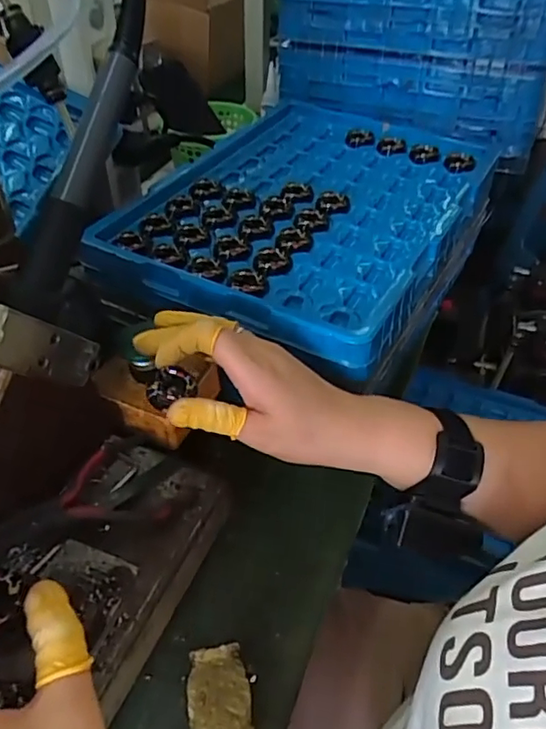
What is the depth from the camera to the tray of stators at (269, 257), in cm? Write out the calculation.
Opposite edges: (90, 225), (409, 352)
Real size across the view ≈ 33.7 cm
Size in the image = √((409 - 90)² + (352 - 225)²) = 343 px
Focal length ≈ 570 px
Depth = focal length · real size / size in the image = 570 · 33.7 / 343 = 56.0 cm
